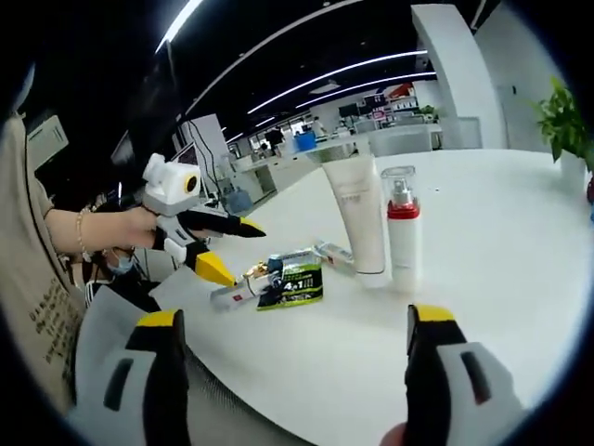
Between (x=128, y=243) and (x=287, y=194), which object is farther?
(x=287, y=194)

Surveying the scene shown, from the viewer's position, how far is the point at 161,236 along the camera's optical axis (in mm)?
227

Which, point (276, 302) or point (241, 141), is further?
point (241, 141)

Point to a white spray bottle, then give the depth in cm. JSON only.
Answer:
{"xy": [401, 232], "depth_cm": 19.1}

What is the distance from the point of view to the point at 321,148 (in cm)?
264.6

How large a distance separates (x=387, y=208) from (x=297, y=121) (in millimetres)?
6049

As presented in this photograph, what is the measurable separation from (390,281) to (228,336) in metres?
0.268

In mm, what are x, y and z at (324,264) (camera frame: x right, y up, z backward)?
(54, -78, -357)

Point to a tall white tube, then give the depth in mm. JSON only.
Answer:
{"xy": [357, 214], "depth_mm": 220}

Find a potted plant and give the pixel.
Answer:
(564, 116)

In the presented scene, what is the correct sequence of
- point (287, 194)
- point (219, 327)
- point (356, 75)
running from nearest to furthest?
1. point (219, 327)
2. point (287, 194)
3. point (356, 75)

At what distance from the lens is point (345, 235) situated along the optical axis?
0.421 metres

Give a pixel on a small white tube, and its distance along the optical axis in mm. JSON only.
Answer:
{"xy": [233, 294], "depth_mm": 320}

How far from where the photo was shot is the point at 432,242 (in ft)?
0.945

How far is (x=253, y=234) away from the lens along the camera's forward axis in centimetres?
29.9

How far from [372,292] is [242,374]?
21.7cm

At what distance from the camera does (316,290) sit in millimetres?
301

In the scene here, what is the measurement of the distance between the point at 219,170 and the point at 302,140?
84.26 inches

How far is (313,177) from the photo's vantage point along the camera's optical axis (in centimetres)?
103.6

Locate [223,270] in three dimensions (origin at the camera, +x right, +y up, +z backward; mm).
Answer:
(-75, -50, -189)

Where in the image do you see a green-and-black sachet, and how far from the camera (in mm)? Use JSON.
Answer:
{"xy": [297, 283], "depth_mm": 330}

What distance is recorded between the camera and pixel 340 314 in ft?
0.802
